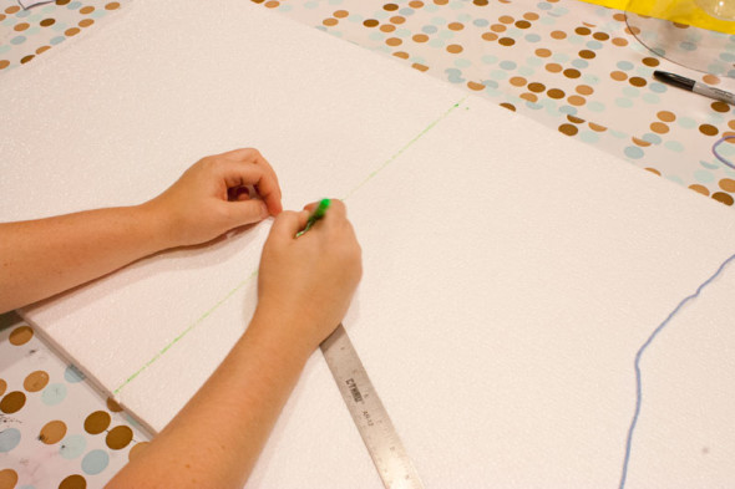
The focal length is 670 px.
### How far would I have to move to get from the spot at 709,358 to the metal ruler near 369,413 in a straight line?
31.1cm

### How much more remote from the camera is the spot at 381,90 than the metal ruler near 369,413?
24.4cm

### Quick check: how far is the spot at 381,90 from the spot at 556,223?
28.2cm

### Is the camera more than 38cm away from the spot at 556,223? (yes/no)
yes

### Compare the depth of the spot at 709,358 and the spot at 711,75; which is closer to the camera?
the spot at 709,358

